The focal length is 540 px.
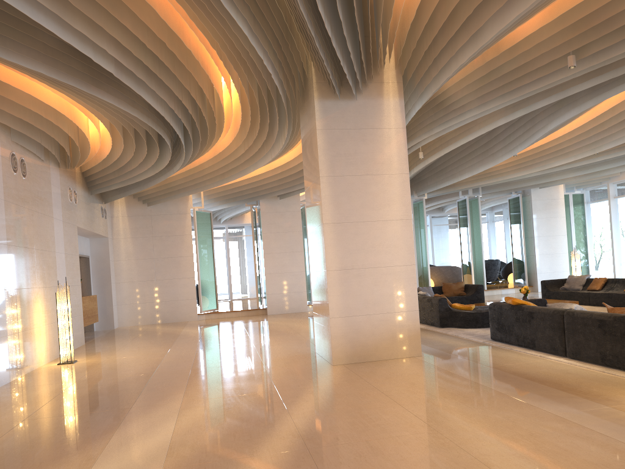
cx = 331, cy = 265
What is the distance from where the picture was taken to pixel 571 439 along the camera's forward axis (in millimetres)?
3682

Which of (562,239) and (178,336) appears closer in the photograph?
(178,336)

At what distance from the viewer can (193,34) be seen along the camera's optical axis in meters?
6.45

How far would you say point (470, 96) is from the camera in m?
8.20

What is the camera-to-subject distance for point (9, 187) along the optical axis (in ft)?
26.6

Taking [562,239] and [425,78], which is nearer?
[425,78]

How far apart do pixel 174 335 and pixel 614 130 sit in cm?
1046

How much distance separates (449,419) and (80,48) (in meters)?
4.75

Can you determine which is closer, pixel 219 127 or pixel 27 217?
pixel 27 217

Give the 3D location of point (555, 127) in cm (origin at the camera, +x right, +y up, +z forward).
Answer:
(414, 256, 1001)

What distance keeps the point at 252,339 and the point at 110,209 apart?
785 centimetres

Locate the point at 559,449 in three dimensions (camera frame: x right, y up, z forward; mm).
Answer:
(1489, -1193, 3524)

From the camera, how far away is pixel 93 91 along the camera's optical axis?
6.35 metres

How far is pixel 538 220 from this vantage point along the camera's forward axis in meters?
18.5

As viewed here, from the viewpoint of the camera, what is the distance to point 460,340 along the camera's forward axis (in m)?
8.59

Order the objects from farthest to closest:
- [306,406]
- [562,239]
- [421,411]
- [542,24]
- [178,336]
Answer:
[562,239] → [178,336] → [542,24] → [306,406] → [421,411]

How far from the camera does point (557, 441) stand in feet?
12.0

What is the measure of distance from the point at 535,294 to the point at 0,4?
16242mm

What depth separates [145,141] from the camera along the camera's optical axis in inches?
369

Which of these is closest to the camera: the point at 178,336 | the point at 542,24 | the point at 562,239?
the point at 542,24

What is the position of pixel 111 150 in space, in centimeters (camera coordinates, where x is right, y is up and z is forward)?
(-463, 243, 1144)

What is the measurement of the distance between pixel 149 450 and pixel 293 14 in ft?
14.4

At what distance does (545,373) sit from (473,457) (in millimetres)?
2681
